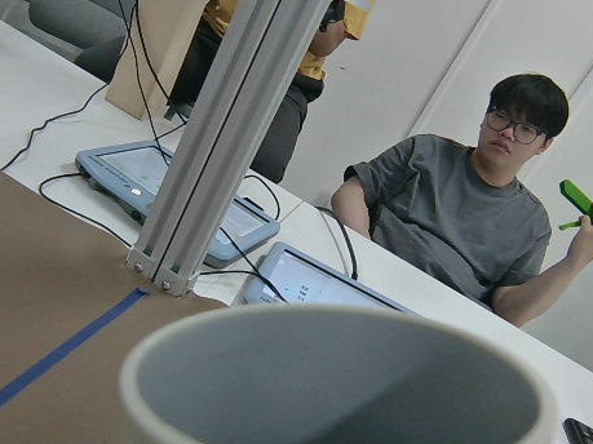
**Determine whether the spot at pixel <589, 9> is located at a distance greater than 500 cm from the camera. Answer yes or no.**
no

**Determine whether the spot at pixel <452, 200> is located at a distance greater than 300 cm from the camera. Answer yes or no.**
no

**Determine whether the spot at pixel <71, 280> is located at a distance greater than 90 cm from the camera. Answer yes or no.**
no

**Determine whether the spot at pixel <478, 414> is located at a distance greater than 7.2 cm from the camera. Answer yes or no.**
yes

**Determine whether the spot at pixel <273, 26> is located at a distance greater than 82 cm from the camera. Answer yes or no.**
no

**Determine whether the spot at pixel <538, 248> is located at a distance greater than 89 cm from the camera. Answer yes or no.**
yes

